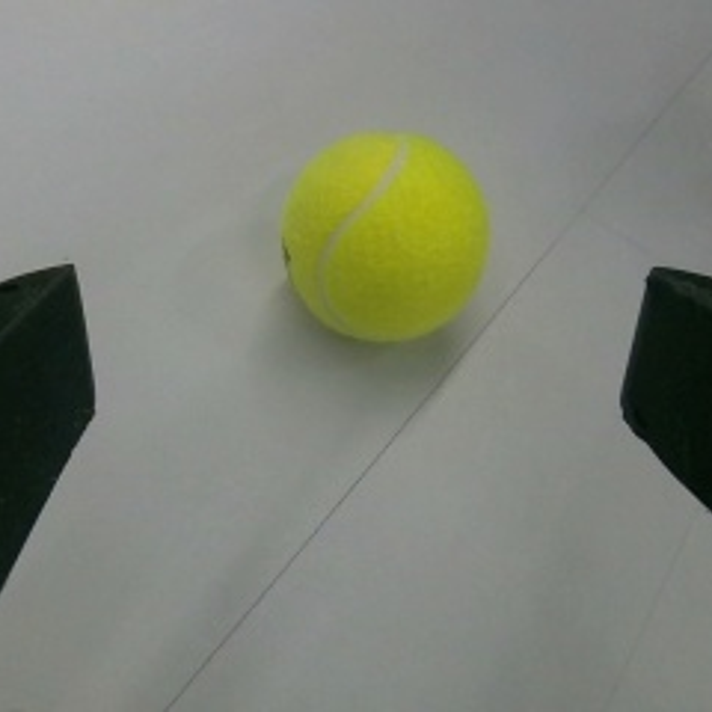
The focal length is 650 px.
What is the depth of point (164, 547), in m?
0.181
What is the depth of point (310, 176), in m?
0.193
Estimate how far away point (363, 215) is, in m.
0.180
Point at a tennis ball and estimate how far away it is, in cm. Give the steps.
Position in the image: (387, 235)
Endpoints: (385, 132), (385, 339)
Apparent size = 339 − 132 = 207 px
True size ≈ 6.2 cm
Distance from the camera = focal length × true size / apparent size = 650 × 6.2 / 207 = 19.5 cm
